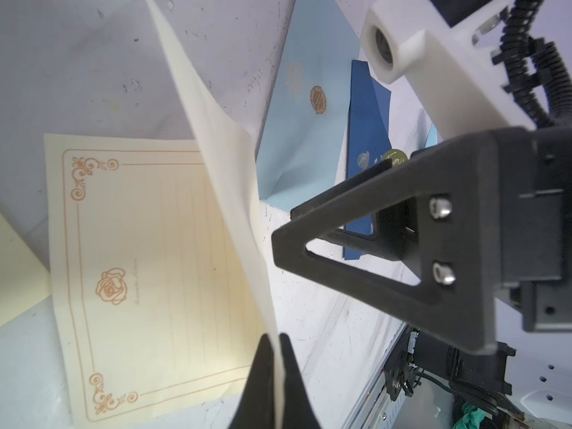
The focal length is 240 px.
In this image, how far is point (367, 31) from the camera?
120mm

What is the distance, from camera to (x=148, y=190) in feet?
0.467

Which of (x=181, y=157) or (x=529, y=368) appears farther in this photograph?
(x=529, y=368)

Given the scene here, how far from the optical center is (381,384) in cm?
39.3

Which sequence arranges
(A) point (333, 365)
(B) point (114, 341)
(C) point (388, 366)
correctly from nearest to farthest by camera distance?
(B) point (114, 341), (A) point (333, 365), (C) point (388, 366)

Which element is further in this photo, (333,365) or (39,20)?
(333,365)

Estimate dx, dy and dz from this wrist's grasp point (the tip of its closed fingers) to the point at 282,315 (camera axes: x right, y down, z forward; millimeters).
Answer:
(0, 40, 133)

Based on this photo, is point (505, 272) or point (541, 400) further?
point (541, 400)

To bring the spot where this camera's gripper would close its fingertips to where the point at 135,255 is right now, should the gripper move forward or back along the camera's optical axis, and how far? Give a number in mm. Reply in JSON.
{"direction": "forward", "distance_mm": 44}

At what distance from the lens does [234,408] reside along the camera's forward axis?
0.195 metres

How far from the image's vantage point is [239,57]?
181 millimetres

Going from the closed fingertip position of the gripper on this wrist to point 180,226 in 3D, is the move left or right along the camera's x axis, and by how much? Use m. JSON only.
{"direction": "left", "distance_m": 0.066}

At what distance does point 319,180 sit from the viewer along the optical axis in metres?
0.255

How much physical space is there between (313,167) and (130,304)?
18.7 centimetres

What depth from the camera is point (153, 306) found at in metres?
0.148

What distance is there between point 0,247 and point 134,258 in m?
0.054

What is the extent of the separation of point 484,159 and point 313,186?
0.592ft

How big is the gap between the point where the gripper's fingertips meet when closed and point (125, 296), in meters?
0.099

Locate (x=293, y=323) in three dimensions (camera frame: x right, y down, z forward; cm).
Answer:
(0.7, 10.1, 24.0)

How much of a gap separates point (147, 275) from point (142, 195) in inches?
1.80

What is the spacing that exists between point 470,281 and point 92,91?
0.599ft

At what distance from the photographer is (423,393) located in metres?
0.539

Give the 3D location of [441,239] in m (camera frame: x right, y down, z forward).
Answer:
(0.052, 0.008, 0.083)

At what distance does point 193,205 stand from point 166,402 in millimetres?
123

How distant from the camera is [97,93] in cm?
12.2

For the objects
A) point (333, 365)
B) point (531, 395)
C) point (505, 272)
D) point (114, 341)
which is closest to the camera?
point (505, 272)

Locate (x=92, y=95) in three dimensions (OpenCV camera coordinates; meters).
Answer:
(-0.101, -0.058, 0.121)
